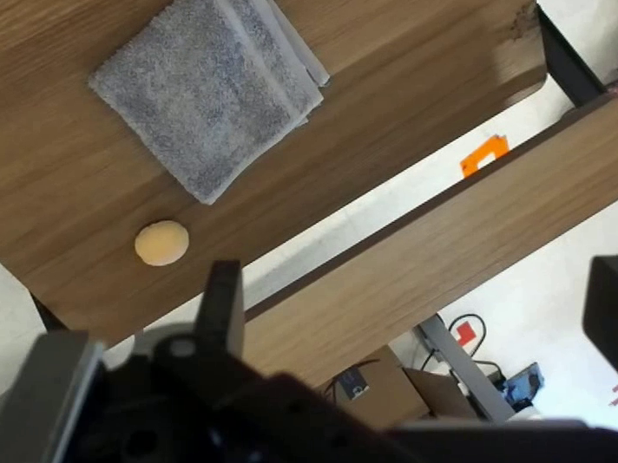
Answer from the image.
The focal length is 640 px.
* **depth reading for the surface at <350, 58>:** 63.8cm
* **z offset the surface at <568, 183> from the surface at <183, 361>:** 55.4cm
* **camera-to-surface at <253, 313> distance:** 61.3cm
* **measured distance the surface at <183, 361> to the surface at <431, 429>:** 4.4cm
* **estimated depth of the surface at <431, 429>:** 9.7cm
